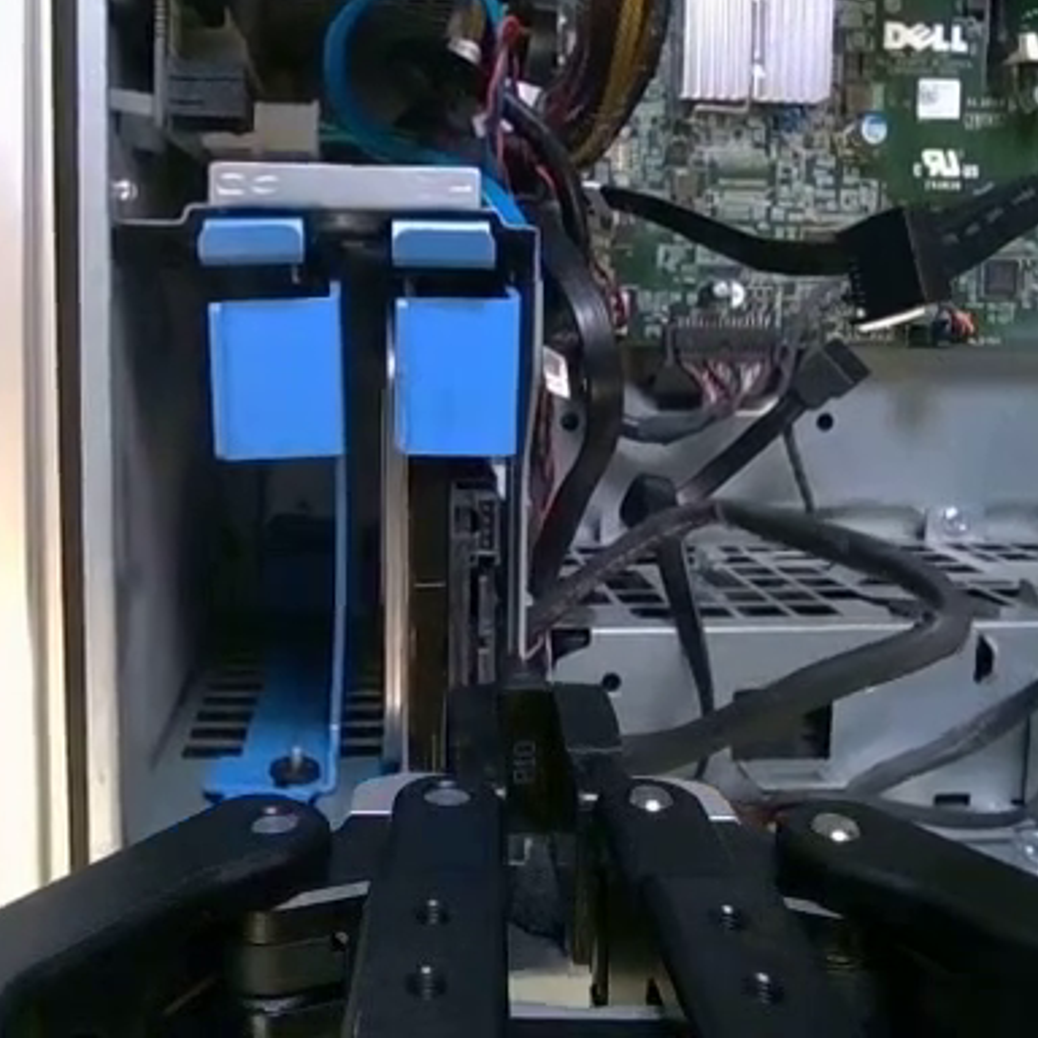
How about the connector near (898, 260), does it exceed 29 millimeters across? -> No.
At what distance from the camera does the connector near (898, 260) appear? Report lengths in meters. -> Around 0.143 meters.
